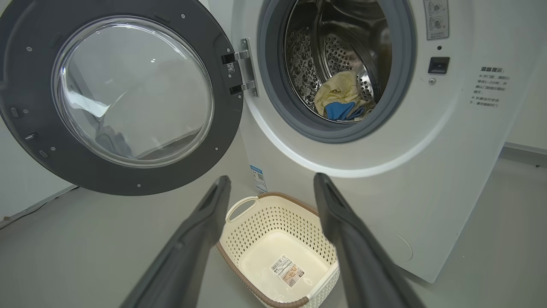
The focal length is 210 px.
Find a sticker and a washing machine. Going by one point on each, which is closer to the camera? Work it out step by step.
Sticker: at (285, 268), depth: about 53.6 cm
Washing machine: at (139, 78), depth: about 38.1 cm
Depths: 38.1 < 53.6
Answer: washing machine
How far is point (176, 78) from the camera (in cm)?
41.6
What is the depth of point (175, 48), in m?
0.389
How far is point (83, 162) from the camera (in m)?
0.396
